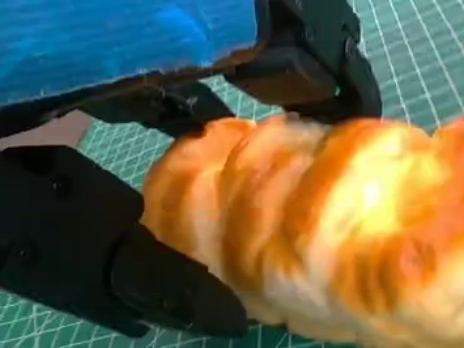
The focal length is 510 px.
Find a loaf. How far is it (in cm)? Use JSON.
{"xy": [353, 228], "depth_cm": 12.3}
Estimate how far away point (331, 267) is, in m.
0.124
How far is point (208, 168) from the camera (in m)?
0.158
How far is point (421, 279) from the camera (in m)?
0.112
